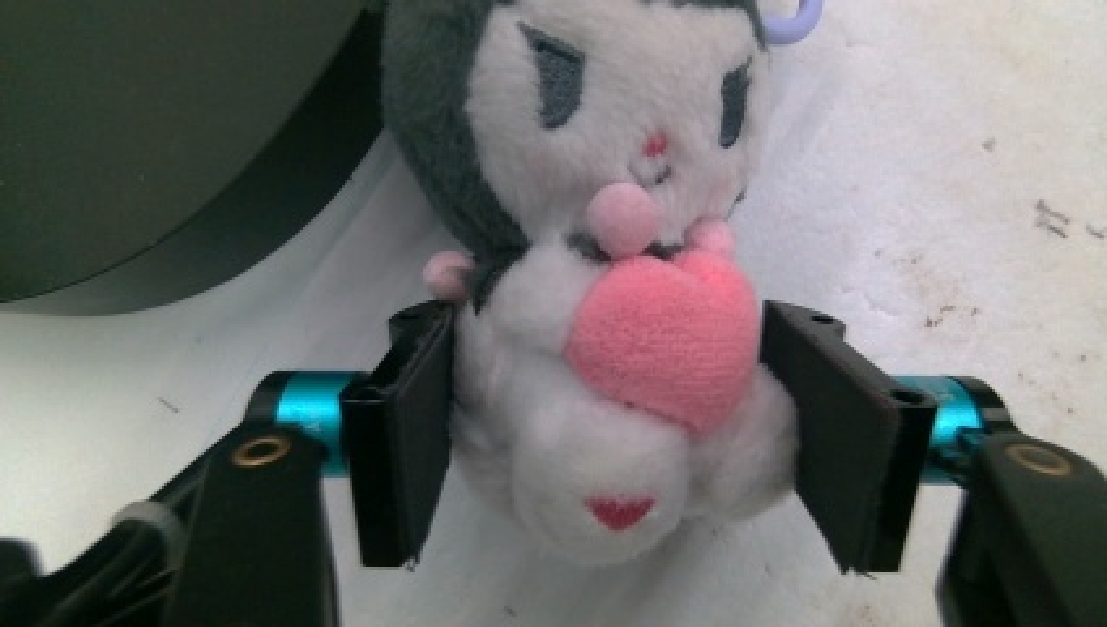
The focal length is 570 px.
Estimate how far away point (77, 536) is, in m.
0.12
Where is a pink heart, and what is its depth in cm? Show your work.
Position in the image: (614, 301)
Edge pixels: (638, 405), (701, 250)
Apparent size = √((701 - 638)² + (405 - 250)²) = 167 px
True size ≈ 2.1 cm
Depth = focal length × true size / apparent size = 570 × 2.1 / 167 = 7.2 cm
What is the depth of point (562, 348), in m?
0.07
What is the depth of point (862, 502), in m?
0.07
